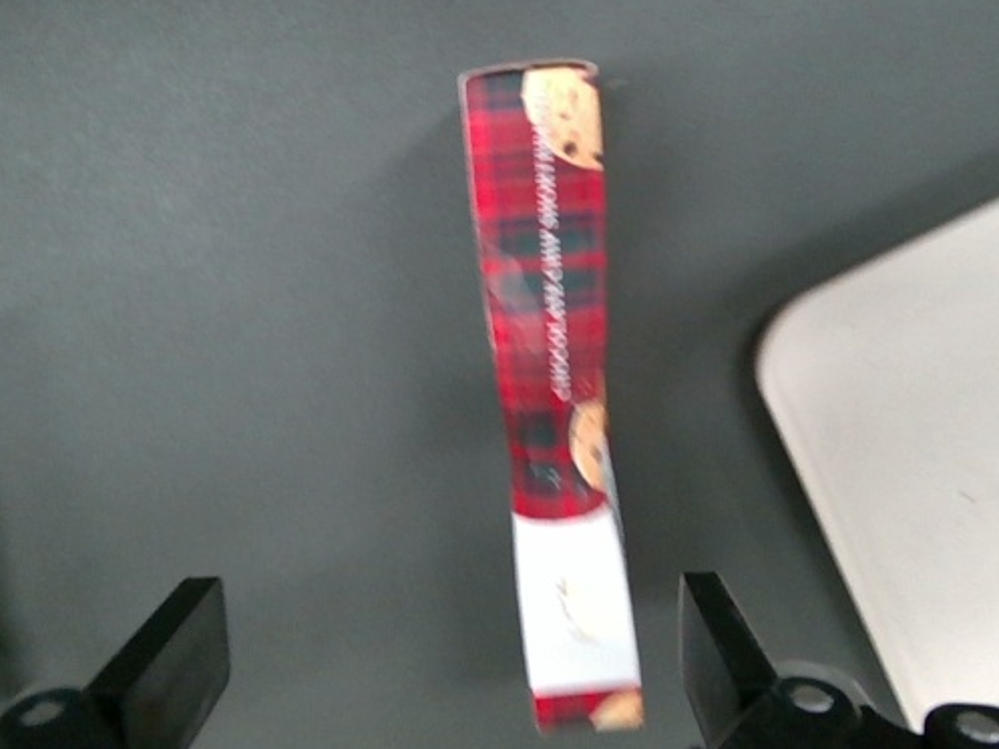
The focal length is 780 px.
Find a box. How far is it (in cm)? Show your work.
Location: (555, 362)
Edges: (528, 65), (575, 722)
Size in pixels = √((575 − 528)² + (722 − 65)²) = 659 px
Actual size ≈ 23.0 cm
Depth = focal length × actual size / size in pixels = 780 × 23.0 / 659 = 27.2 cm
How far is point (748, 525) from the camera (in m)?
0.370
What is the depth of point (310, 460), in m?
0.355
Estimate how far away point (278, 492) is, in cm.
35.9
